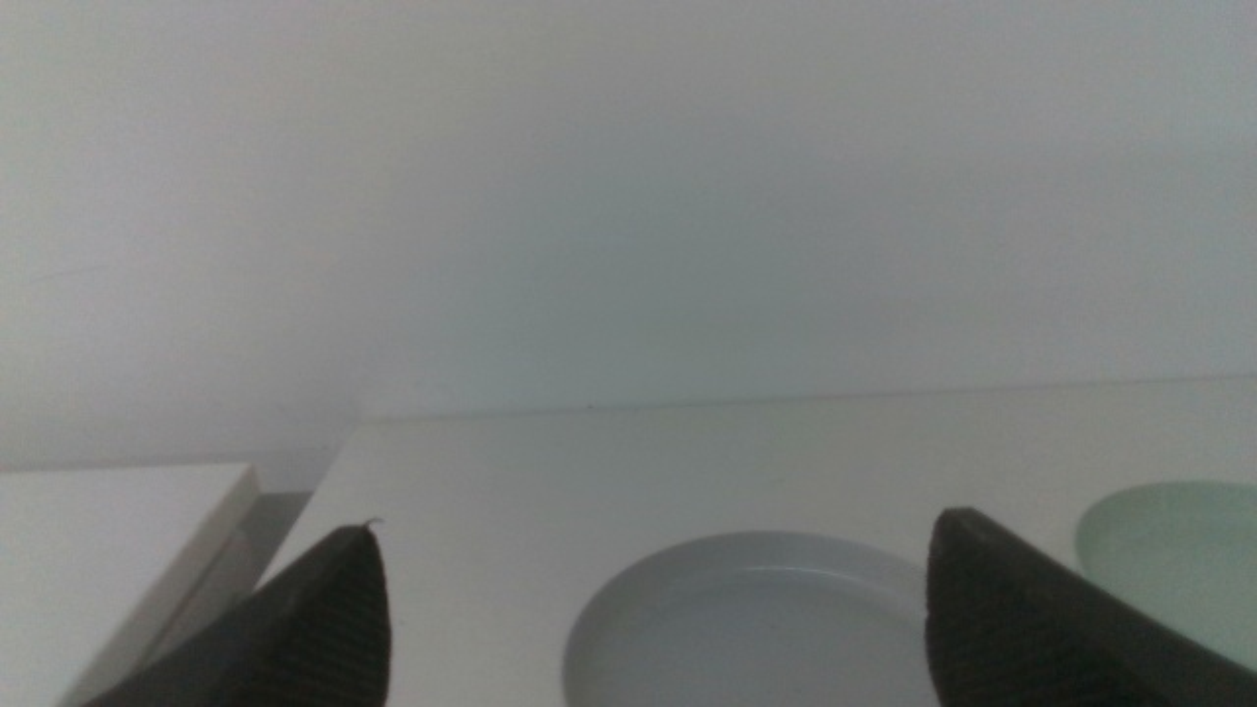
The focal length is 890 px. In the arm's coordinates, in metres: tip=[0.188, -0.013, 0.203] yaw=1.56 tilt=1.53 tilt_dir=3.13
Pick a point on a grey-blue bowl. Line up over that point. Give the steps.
Grey-blue bowl: at (757, 629)
Going straight down, the gripper lands: below the image
Offset right in the image ≈ 0.055 m
Offset up in the image ≈ 0.239 m
Image right, in the arm's axes = (cos(yaw), sin(yaw)) = (cos(1.56), sin(1.56)) = (0.011, 1.000)
Image up, in the arm's axes = (-sin(yaw), cos(yaw)) = (-1.000, 0.011)
Move = offset right · image right + offset up · image up = 0.055 · (0.011, 1.000) + 0.239 · (-1.000, 0.011) = (-0.238, 0.058) m
Target = tip + move = (0.188, -0.013) + (-0.238, 0.058) = (-0.050, 0.045) m
Distance to move = √((-0.238)² + 0.058²) = 0.245 m
Lined up already (within 0.02 m)? 0.245 ≥ 0.02, so no
